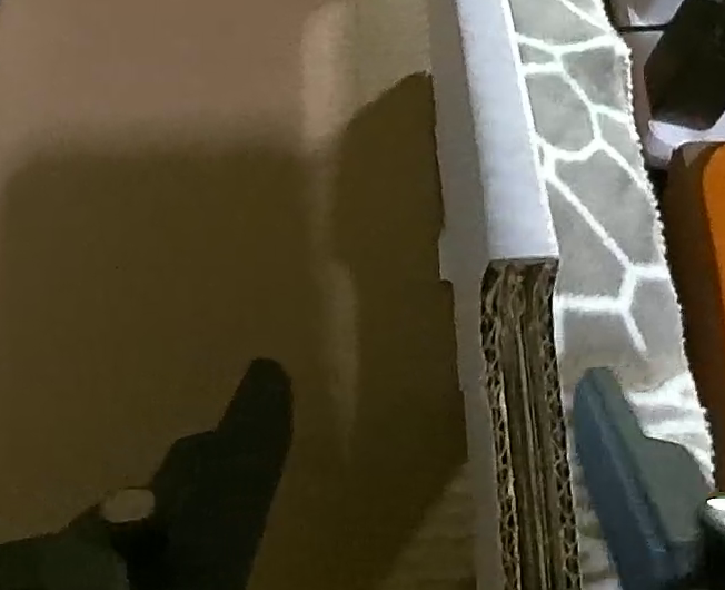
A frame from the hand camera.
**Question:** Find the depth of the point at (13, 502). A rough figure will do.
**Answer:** ~143 mm.

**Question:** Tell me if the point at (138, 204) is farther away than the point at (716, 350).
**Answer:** No.

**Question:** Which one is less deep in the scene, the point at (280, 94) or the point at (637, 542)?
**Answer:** The point at (637, 542).

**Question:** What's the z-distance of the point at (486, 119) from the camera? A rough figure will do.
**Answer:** ~94 mm.

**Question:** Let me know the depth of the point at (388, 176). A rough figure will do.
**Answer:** ~164 mm.

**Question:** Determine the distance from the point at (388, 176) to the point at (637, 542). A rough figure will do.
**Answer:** ~108 mm.

